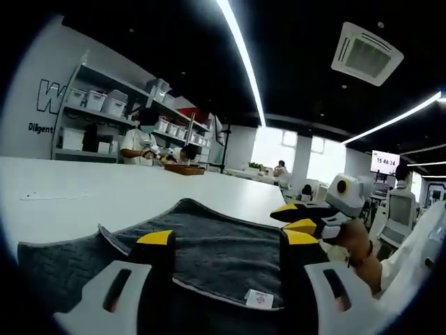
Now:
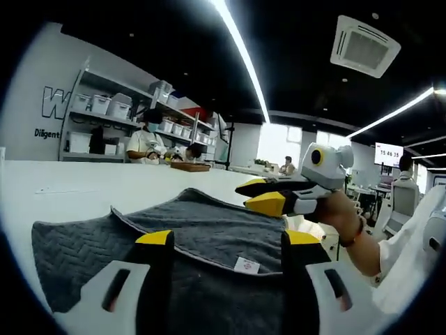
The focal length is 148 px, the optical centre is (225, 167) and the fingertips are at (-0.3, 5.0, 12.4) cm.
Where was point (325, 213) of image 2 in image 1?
[344, 238]
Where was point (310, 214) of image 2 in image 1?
[332, 238]
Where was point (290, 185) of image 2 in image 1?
[317, 212]
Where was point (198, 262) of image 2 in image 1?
[204, 297]
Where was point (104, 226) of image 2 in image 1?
[92, 248]
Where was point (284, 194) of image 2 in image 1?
[314, 221]
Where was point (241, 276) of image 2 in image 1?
[254, 311]
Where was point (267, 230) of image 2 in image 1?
[273, 248]
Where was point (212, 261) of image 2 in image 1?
[219, 295]
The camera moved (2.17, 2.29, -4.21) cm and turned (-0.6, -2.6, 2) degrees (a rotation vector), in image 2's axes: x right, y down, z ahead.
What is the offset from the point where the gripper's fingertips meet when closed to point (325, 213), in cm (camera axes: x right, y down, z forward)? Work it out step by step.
In image 1: (344, 238)
Lens distortion: too large to triangulate
Depth by eye ≈ 20.5 cm
Right of the camera ≈ 17.6 cm
Down from the camera ≈ 8.2 cm
From the fingertips = (right, down, depth) − fingertips = (17.6, 8.2, 20.5) − (-0.3, 5.0, 12.4) = (17.9, 3.2, 8.1) cm
Would the fingertips close on that exact spot? no
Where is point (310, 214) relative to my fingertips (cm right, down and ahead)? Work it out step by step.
In image 1: (332, 238)
Lens distortion: too large to triangulate
Depth by eye ≈ 22.3 cm
Right of the camera ≈ 15.3 cm
Down from the camera ≈ 8.5 cm
From the fingertips = (right, down, depth) − fingertips = (15.3, 8.5, 22.3) − (-0.3, 5.0, 12.4) = (15.6, 3.5, 9.9) cm
Would the fingertips close on that exact spot? no
